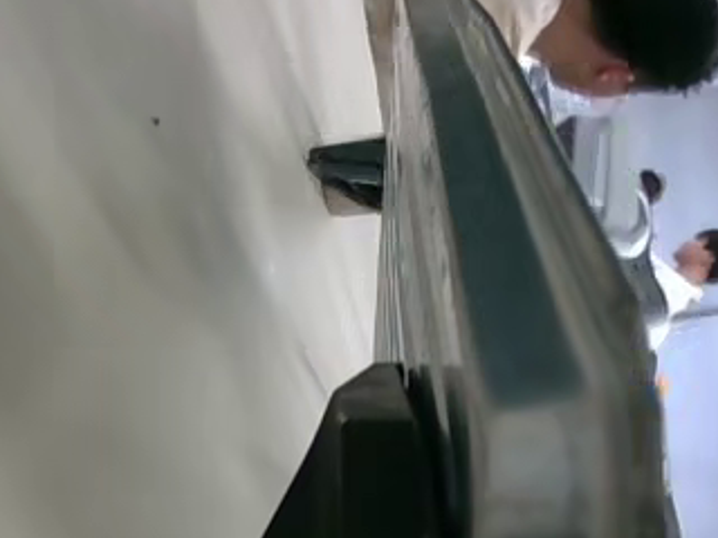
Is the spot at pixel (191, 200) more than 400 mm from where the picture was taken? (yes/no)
No.
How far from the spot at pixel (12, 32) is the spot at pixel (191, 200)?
77 mm.
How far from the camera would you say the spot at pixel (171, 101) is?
240 mm.
